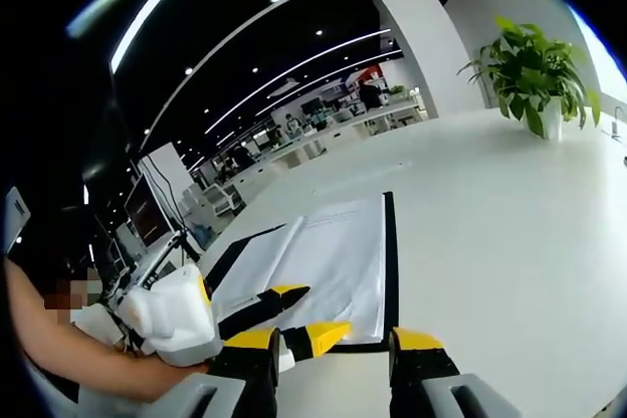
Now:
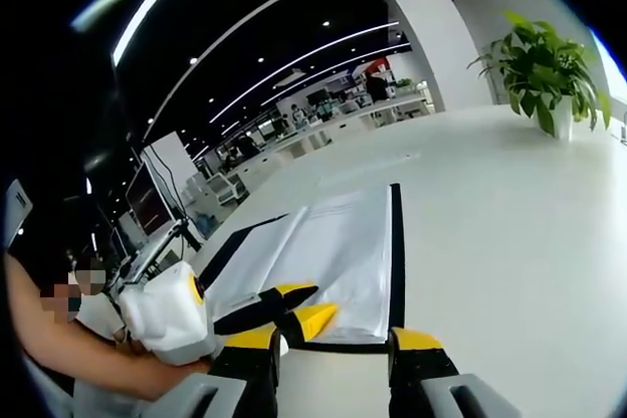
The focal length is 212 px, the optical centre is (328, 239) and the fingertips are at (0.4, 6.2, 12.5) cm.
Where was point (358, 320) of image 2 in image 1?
[357, 322]
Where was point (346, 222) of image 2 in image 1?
[342, 230]
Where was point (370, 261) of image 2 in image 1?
[366, 266]
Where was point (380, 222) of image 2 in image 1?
[374, 229]
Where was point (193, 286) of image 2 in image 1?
[202, 288]
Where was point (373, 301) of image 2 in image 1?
[370, 304]
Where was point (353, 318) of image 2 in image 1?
[352, 320]
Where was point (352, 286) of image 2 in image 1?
[350, 290]
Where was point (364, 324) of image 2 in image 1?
[362, 325]
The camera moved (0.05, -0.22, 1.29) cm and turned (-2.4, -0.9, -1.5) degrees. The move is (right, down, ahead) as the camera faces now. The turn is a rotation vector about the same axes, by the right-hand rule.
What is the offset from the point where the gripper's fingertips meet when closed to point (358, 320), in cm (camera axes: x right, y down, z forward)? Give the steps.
In image 1: (357, 322)
Lens distortion: small
Corrected for the turn = (357, 322) rotated by (2.4, 0.9, 1.5) degrees = (358, 313)
Disparity in y = 313 - 320 = -7 px, too small to triangulate
Depth ≈ 18.7 cm
Right of the camera ≈ 2.8 cm
Down from the camera ≈ 7.5 cm
From the fingertips = (right, down, depth) - fingertips = (2.8, 7.5, 18.7) - (0.4, 6.2, 12.5) = (2.4, 1.3, 6.2) cm
Between the fingers? no
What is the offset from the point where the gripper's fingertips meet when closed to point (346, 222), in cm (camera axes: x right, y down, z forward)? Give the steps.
In image 1: (342, 230)
Lens distortion: small
Corrected for the turn = (342, 230) rotated by (2.4, 0.9, 1.5) degrees = (346, 221)
Disparity in y = 221 - 222 = -1 px, too small to triangulate
Depth ≈ 34.1 cm
Right of the camera = (x - centre x) * depth / focal length = (346 - 328) * 34.1 / 212 = 2.9 cm
Down from the camera = (y - centre y) * depth / focal length = (222 - 239) * 34.1 / 212 = -2.7 cm
From the fingertips = (right, down, depth) - fingertips = (2.9, -2.7, 34.1) - (0.4, 6.2, 12.5) = (2.5, -8.9, 21.6) cm
Between the fingers? no
